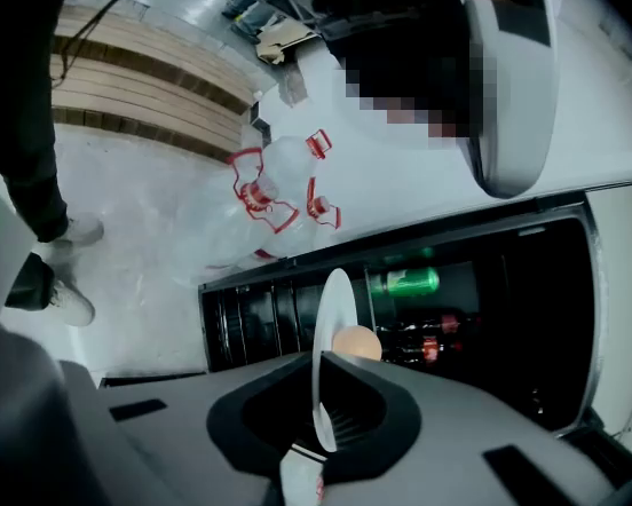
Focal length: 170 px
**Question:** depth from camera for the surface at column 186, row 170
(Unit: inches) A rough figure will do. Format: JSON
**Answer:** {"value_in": 25}

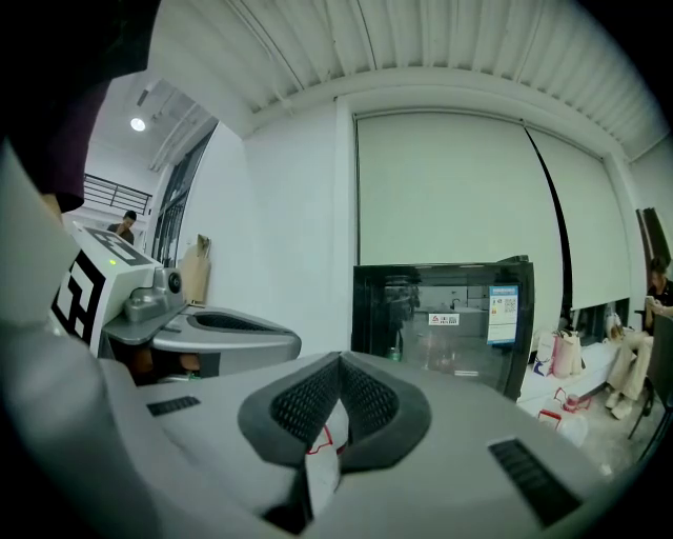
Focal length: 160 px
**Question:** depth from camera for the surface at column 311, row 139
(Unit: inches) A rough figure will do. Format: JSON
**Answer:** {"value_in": 45}

